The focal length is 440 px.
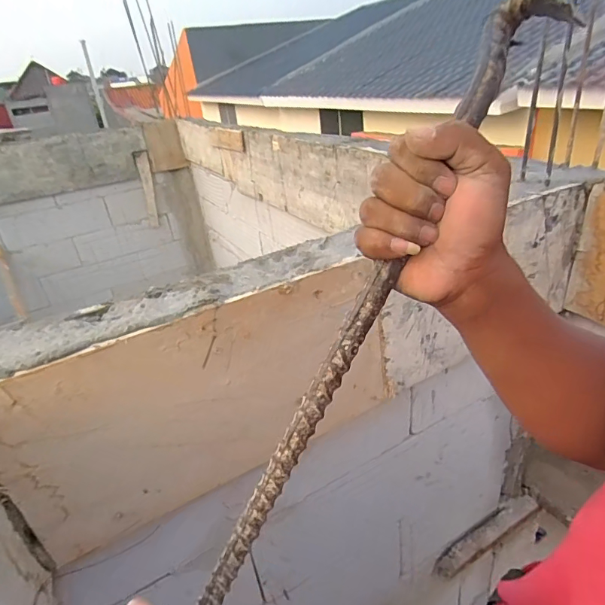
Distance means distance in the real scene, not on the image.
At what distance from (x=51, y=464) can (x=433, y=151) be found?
1.523 feet

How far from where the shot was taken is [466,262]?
0.840ft

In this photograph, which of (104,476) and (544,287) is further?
(544,287)

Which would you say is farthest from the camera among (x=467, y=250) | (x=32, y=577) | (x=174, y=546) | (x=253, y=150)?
(x=253, y=150)

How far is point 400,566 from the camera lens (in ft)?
3.19

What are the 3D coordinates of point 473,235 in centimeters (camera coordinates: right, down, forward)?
(9.9, -3.9, 25.0)

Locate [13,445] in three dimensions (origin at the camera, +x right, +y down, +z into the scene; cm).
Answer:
(-27.6, 13.7, 42.8)

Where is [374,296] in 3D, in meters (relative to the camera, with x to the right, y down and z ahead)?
(0.046, -0.004, 0.275)

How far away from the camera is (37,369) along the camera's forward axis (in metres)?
0.42

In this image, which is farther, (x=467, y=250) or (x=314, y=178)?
(x=314, y=178)

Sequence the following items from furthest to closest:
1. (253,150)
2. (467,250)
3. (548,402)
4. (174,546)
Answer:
(253,150)
(174,546)
(548,402)
(467,250)

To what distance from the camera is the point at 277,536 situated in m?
0.70

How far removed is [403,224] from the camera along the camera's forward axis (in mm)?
252

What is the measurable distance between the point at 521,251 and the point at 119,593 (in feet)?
2.53

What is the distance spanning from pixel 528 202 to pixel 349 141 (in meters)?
0.88

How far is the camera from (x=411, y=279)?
0.27 meters

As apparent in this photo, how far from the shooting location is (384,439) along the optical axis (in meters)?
0.74

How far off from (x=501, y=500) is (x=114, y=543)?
0.96 metres

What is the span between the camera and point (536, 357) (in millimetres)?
300

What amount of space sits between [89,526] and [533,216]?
2.427ft

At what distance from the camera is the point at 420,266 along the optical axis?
10.49 inches

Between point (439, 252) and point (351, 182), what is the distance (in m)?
1.13

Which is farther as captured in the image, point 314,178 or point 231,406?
point 314,178
